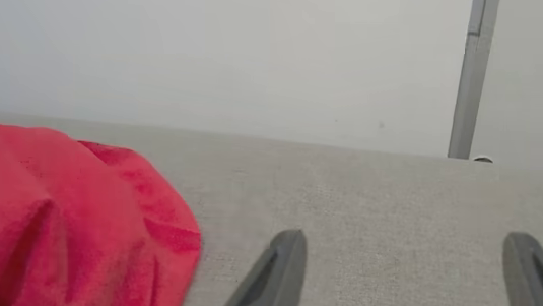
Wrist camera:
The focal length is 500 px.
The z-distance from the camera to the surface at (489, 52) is 65.7 cm.
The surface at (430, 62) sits 64.1 cm from the camera.
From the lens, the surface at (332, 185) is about 41.4 cm away.
